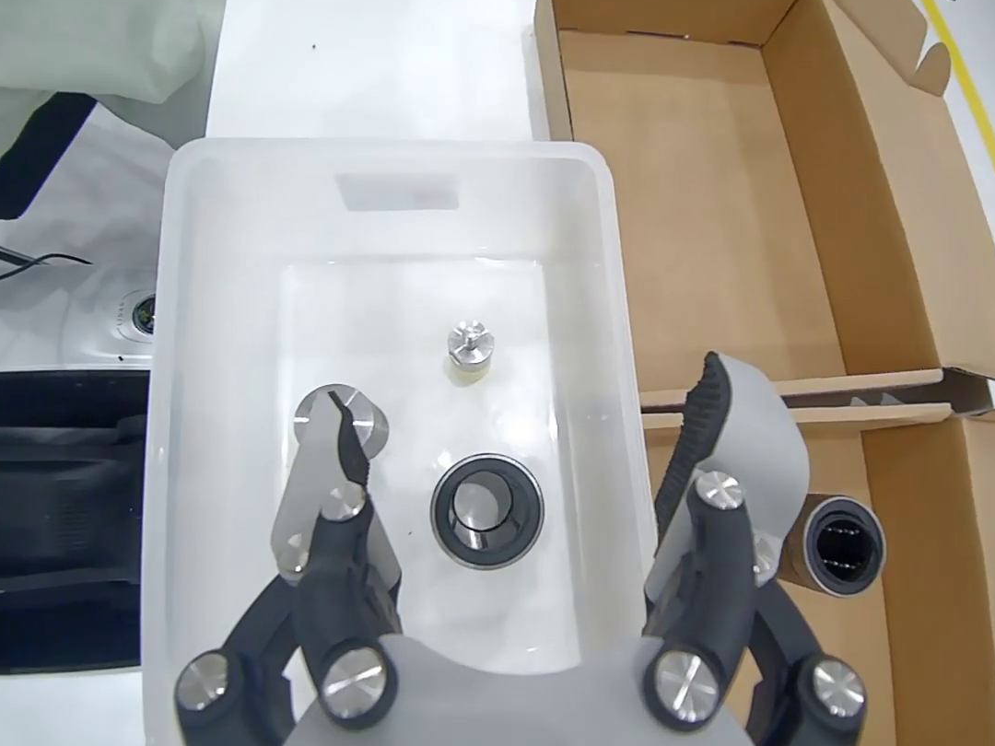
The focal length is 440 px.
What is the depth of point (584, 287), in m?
0.24
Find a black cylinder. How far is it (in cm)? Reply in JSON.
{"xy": [845, 548], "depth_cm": 23.8}
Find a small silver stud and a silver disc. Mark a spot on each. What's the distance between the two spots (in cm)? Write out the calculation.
Small silver stud: pixel (470, 348), depth ~ 23.7 cm
Silver disc: pixel (377, 431), depth ~ 23.7 cm
Offset across the image ~ 6.7 cm
Depth offset = 23.7 - 23.7 = 0.0 cm
Straight-line distance = sqrt(offset across the image**2 + depth offset**2) = sqrt(6.7**2 + 0.0**2) = 6.7 cm
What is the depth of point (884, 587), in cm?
29.8
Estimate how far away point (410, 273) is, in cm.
28.9
